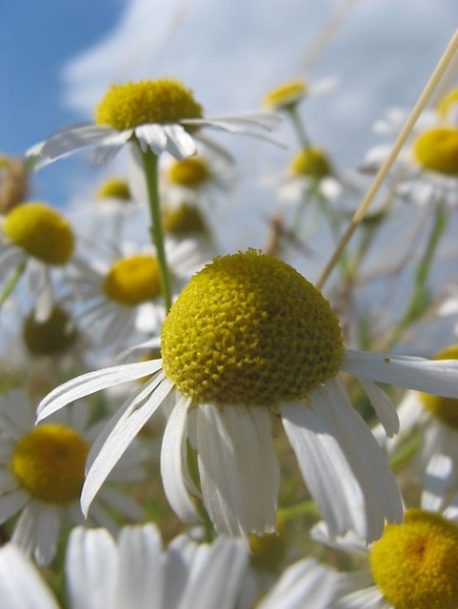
Estimate depth: the drooping petal at 93,384. Round it.
About 0.08 m.
Tell me the distance between the domed yellow flower disc at 249,334 and the curved petal at 177,463. Round it.
About 0.01 m.
The spot at pixel 211,401 vs the chamomile flower at 146,124: is the first one nearer the camera? (Y/N)
Y.
Quick one: depth of the spot at pixel 327,505? Round it.
About 0.07 m.
